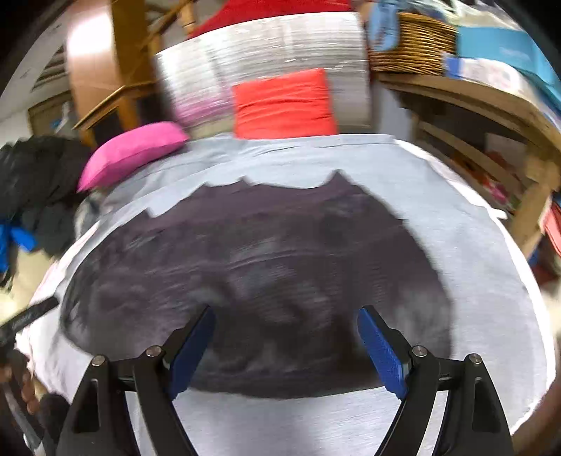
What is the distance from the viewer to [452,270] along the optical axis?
21.8 cm

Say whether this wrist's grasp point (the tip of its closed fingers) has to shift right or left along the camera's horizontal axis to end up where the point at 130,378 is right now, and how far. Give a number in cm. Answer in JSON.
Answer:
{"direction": "left", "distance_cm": 5.8}

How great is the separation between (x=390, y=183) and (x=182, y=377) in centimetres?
44.3

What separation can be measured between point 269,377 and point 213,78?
3.694 feet

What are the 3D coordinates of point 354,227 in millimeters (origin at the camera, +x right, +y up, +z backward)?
(82, 20, -238)

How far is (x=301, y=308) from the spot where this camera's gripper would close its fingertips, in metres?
0.056

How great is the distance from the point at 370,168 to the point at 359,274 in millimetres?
343

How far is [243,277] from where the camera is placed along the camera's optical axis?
216mm

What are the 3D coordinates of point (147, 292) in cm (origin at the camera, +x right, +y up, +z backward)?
(-18.5, -6.5, -24.8)

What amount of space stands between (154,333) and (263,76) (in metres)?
1.044

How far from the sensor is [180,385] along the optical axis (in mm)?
61

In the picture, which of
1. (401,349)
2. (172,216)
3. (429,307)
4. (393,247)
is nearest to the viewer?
(401,349)

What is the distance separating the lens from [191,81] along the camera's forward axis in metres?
0.757

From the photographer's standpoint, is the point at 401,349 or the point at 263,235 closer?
the point at 401,349

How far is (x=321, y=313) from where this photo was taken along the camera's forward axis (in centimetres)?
17.4

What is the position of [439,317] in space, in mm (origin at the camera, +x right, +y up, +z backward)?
(138, -64, -146)

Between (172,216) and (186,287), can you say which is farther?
(172,216)

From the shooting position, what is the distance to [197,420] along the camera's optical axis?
0.448 feet

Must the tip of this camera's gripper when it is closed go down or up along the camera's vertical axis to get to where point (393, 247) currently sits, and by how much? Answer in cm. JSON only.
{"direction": "up", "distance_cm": 3.3}

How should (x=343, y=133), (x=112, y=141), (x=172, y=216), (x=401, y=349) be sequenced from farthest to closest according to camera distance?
(x=343, y=133) → (x=112, y=141) → (x=172, y=216) → (x=401, y=349)

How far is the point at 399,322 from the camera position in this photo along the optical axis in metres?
0.152

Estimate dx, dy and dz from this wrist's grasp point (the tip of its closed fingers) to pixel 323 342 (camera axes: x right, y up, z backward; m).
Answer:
(0.031, -0.041, -0.028)

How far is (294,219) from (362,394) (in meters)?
0.211

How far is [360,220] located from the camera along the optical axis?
0.244m

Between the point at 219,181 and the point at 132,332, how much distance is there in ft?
1.291

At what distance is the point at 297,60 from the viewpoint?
0.709 m
